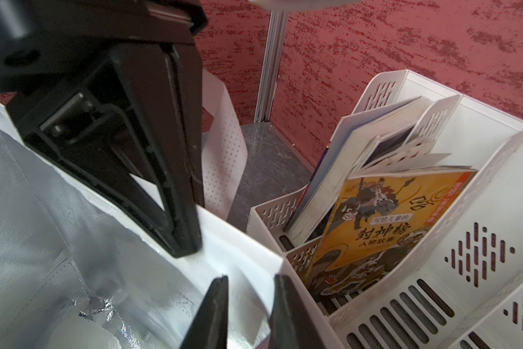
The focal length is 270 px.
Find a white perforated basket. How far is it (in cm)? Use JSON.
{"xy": [448, 289], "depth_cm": 41.2}
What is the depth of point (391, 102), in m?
0.430
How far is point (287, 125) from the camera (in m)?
0.739
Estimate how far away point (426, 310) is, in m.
0.397
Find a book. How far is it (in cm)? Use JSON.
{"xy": [398, 120], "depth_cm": 33.0}
